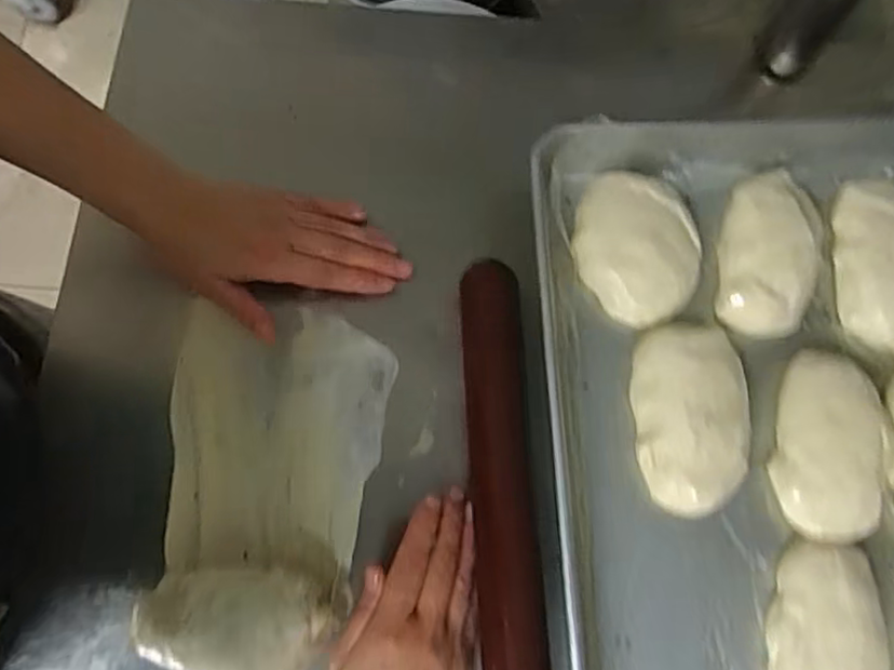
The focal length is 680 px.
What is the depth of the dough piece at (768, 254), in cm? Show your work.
Opposite edges: (774, 169), (768, 339)
Actual span ≈ 11.8 cm
Span in the image = √((774 − 768)² + (339 − 169)²) = 170 px
Distance from the camera = focal length × actual span / span in the image = 680 × 11.8 / 170 = 47.2 cm
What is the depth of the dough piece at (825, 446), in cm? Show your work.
Opposite edges: (832, 352), (819, 542)
Actual span ≈ 12.4 cm
Span in the image = √((832 − 819)² + (542 − 352)²) = 190 px
Distance from the camera = focal length × actual span / span in the image = 680 × 12.4 / 190 = 44.4 cm
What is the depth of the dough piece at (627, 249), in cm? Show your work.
Opposite edges: (637, 173), (637, 329)
Actual span ≈ 10.9 cm
Span in the image = 329 − 173 = 156 px
Distance from the camera = focal length × actual span / span in the image = 680 × 10.9 / 156 = 47.5 cm
